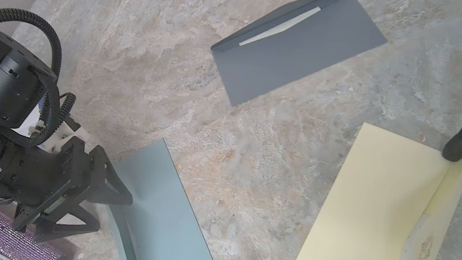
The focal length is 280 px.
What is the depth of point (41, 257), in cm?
36.5
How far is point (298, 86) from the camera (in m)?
0.40
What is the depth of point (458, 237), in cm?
28.3
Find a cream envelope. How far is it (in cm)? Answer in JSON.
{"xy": [371, 230], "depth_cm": 30.6}
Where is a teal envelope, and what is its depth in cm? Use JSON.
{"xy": [166, 230], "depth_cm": 36.9}
